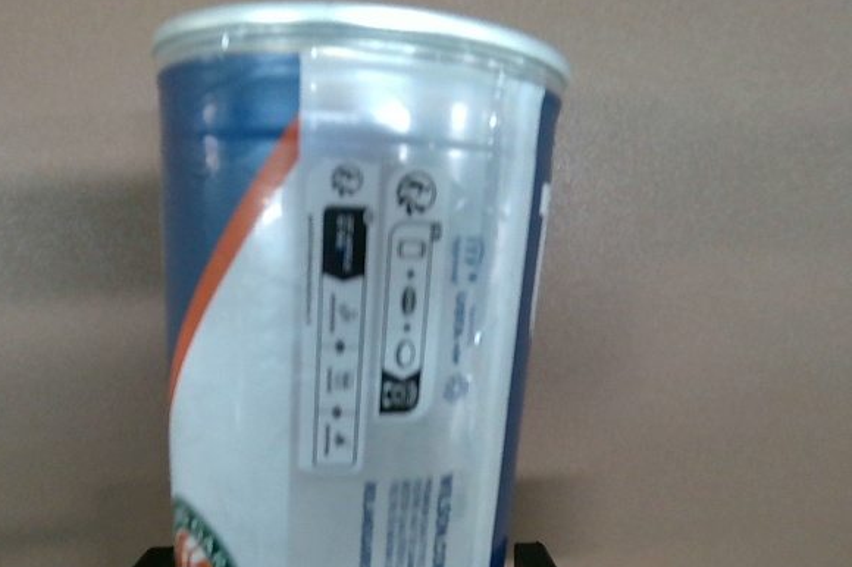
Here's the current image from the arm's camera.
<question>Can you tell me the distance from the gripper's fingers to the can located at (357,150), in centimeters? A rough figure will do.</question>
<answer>12 cm.</answer>
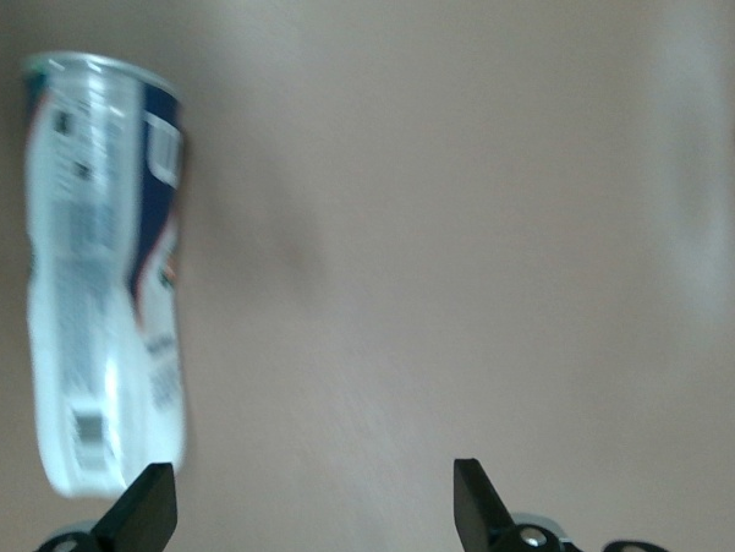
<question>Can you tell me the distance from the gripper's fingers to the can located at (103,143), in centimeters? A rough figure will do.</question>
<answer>18 cm.</answer>
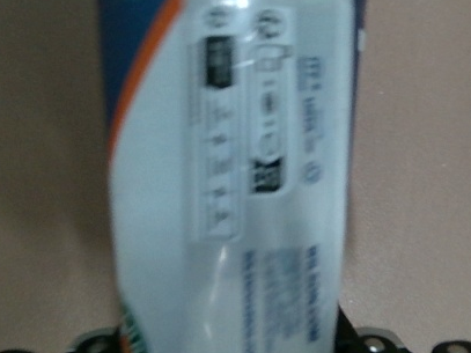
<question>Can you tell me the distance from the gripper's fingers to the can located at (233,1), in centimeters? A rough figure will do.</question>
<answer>11 cm.</answer>
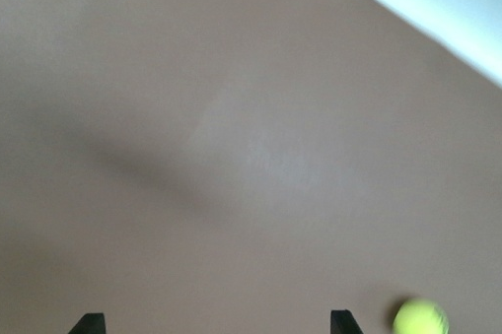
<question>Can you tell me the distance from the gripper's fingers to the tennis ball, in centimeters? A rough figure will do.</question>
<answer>43 cm.</answer>
